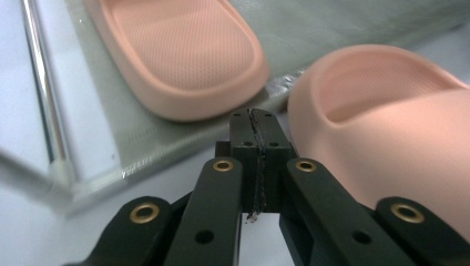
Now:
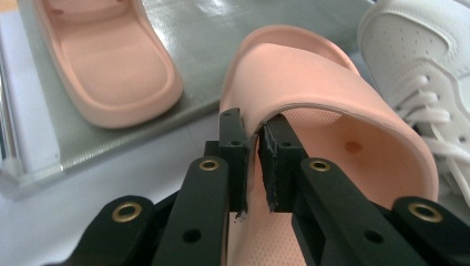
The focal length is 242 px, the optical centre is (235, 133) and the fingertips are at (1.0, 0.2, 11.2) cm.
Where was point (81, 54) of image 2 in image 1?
[139, 24]
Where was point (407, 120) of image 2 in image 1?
out of view
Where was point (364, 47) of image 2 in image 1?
out of view
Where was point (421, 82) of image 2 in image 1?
out of view
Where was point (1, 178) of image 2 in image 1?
[51, 189]
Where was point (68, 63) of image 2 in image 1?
[123, 36]
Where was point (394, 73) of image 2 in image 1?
out of view
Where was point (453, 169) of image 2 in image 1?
out of view
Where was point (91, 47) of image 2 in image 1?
[150, 14]
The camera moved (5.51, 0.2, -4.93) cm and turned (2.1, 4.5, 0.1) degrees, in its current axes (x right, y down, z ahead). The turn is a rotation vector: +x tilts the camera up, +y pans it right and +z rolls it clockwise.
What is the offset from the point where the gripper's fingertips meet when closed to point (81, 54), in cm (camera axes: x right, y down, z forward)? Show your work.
Match in image 1: (139, 24)
Lens distortion: small
Without the rotation = (139, 24) rotated by (-2.1, -4.5, -0.1) degrees = (118, 31)
Disparity in x = 118 - 81 = 37 px
Pixels from centre = 118 - 235 = -117 px
Depth = (focal length · move right - pixels from centre · move ahead) / disparity = (242 · 5.51 - (-117) · (-4.93)) / 37 = (1333.42 - 576.81) / 37 = 756.61 / 37 = 20.4 cm
Right of the camera = (x - centre x) · depth / focal length = (81 - 235) · 20.4 / 242 = -13.0 cm
Down from the camera = (y - centre y) · depth / focal length = (54 - 133) · 20.4 / 242 = -6.7 cm
From the fingertips = (right, down, depth) - fingertips = (-13.0, -6.7, 20.4) - (1.0, 0.2, 11.2) = (-14.0, -6.9, 9.2) cm
Would closing now pinch that exact spot? no
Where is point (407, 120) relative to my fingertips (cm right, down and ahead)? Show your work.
Match in image 1: out of view, so can't triangulate
Depth ≈ 18.0 cm
Right of the camera ≈ 13.0 cm
Down from the camera ≈ -1.0 cm
From the fingertips = (right, down, depth) - fingertips = (13.0, -1.0, 18.0) - (1.0, 0.2, 11.2) = (12.0, -1.2, 6.8) cm
Would closing now pinch that exact spot? no
